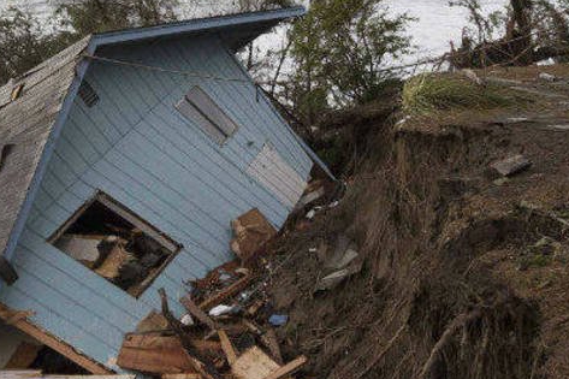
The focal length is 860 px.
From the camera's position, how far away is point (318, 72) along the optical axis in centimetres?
1823

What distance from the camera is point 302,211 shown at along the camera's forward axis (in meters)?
14.4

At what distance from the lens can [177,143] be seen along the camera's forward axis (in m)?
13.0

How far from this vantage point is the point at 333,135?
1692cm

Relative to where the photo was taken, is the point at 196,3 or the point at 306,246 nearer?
the point at 306,246

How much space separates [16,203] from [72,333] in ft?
5.37

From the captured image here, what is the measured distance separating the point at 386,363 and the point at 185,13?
18540mm

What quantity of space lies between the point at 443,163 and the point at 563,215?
3109 millimetres

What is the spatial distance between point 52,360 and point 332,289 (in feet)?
11.4

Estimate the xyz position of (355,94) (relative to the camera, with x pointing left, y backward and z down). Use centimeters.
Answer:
(-144, -1793, -196)

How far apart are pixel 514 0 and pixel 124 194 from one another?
40.2 feet

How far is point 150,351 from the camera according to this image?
996 centimetres

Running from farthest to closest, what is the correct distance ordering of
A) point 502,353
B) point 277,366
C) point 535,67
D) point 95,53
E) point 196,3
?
1. point 196,3
2. point 535,67
3. point 95,53
4. point 277,366
5. point 502,353

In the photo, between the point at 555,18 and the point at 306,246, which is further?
the point at 555,18

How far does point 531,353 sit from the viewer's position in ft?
20.9

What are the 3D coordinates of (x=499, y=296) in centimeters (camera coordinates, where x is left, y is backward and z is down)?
(-159, -665, 80)

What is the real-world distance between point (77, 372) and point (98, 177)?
2.82m

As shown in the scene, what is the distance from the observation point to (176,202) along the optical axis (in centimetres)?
1237

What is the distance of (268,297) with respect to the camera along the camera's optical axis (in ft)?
36.8

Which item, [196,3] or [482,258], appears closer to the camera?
[482,258]

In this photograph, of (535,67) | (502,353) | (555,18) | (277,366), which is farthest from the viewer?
(555,18)

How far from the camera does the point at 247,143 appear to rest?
14312 mm

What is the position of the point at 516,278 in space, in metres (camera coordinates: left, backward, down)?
(-1.78, -6.93, 0.69)
